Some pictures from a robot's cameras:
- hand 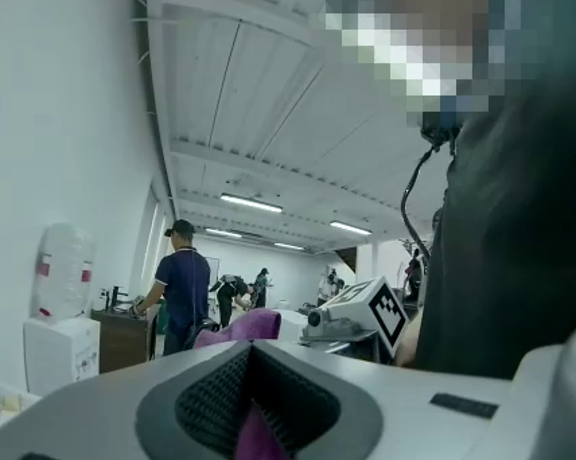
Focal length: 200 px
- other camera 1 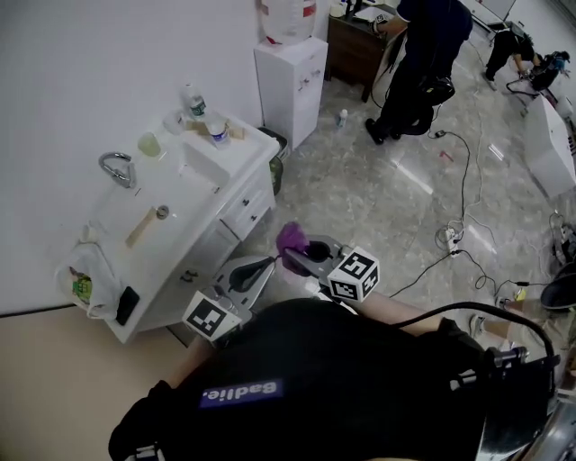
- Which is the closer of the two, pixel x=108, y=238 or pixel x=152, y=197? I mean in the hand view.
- Pixel x=108, y=238
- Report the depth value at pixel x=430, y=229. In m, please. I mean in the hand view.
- 4.39 meters
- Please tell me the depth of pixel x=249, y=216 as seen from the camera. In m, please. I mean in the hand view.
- 4.82 meters
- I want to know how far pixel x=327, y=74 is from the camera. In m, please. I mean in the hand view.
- 1.59 meters
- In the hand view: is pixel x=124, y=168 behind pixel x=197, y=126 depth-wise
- No
